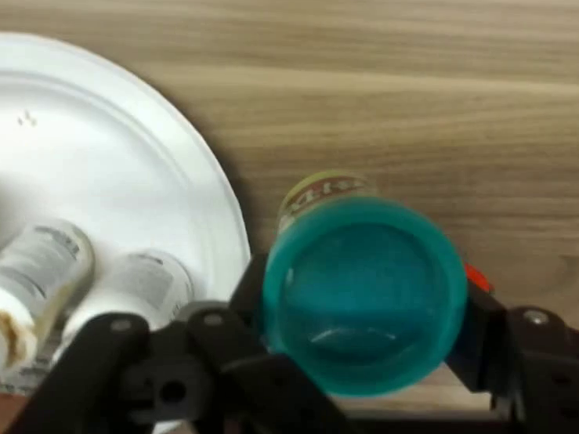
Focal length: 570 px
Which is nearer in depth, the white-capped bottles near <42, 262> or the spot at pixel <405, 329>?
the spot at pixel <405, 329>
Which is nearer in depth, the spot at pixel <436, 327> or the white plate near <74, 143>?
the spot at pixel <436, 327>
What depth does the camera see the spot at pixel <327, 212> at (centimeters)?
15.4 centimeters
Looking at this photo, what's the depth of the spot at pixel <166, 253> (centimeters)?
28.7 centimeters
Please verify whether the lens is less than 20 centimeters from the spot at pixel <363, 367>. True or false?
true
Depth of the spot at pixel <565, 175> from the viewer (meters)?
0.277 meters
